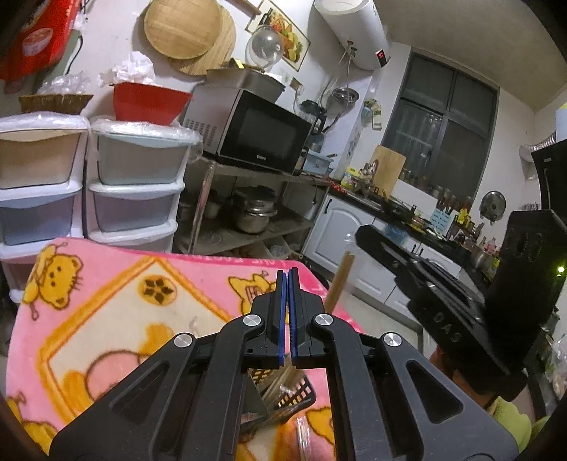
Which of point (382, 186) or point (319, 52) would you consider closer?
point (319, 52)

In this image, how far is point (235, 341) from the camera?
0.198 ft

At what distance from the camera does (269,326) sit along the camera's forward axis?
73 millimetres

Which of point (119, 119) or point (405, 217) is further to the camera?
point (405, 217)

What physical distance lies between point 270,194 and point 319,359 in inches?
47.54

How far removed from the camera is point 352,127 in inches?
69.93

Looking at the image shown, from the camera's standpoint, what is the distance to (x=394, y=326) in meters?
1.454

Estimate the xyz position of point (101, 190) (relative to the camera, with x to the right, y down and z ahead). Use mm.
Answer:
(-486, -94, 429)

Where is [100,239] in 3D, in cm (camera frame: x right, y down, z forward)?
(-54.4, 3.9, 48.5)

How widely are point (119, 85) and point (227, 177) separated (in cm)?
90.1

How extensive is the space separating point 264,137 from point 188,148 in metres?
0.304

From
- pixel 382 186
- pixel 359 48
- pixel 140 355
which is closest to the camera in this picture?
pixel 140 355

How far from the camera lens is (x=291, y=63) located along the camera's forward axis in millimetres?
1173

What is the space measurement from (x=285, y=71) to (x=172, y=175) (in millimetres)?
1080

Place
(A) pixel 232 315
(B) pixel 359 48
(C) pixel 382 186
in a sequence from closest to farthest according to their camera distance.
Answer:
(A) pixel 232 315 → (B) pixel 359 48 → (C) pixel 382 186

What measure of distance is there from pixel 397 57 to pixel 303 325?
8.944ft

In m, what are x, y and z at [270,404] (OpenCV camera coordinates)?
(-0.016, 0.237, 0.220)

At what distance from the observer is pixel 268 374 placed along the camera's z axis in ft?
0.825

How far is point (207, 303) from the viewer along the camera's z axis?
42.8cm

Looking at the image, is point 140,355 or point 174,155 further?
point 174,155

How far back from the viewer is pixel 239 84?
667mm

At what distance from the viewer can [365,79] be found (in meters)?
1.617

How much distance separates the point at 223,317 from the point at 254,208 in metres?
0.710
